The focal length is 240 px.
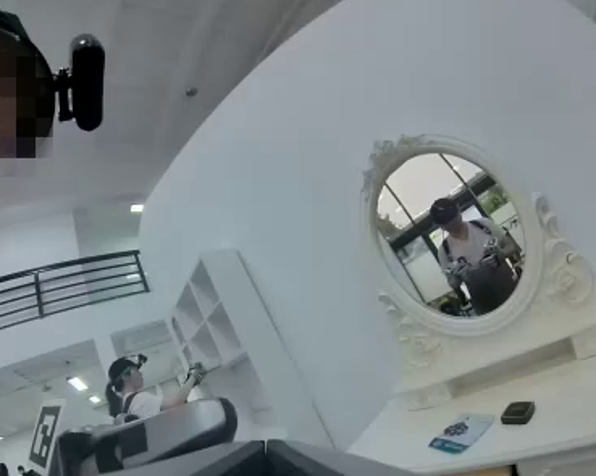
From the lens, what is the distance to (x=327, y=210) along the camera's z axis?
107.6 centimetres

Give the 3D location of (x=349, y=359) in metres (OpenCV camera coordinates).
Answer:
(0.249, 0.535, 1.011)

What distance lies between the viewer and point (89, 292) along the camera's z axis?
250.6cm

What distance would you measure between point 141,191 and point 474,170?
15.054 ft

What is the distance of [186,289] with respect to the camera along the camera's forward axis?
5.127ft

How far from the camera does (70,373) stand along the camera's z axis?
7.493 ft

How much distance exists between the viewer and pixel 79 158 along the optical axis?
10.409 ft

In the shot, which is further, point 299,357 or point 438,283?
point 299,357

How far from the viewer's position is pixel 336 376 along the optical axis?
1057 mm

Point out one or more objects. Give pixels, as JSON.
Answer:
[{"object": "compact", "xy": [516, 412]}, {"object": "oval mirror", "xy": [461, 236]}]

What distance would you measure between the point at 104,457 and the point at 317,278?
1.068m

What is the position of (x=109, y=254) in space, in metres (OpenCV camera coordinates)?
(-2.702, 0.069, 2.994)

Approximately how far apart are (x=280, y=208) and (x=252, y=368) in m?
0.829

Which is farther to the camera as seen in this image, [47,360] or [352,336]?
[47,360]

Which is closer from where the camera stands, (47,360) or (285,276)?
(285,276)

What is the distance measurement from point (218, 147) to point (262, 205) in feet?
1.998

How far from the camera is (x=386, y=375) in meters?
0.886

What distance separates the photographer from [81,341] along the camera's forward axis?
2009 mm
